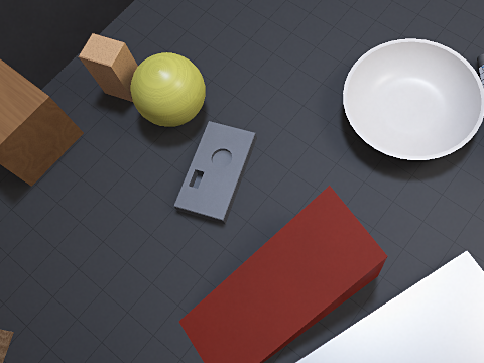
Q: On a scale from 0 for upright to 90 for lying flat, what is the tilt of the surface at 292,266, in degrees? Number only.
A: 66
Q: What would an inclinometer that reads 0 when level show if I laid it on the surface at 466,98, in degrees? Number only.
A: 47
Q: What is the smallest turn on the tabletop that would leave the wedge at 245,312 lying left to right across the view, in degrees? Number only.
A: 34
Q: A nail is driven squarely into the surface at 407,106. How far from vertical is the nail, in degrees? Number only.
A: 0
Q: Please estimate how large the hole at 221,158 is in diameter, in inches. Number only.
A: 0.6
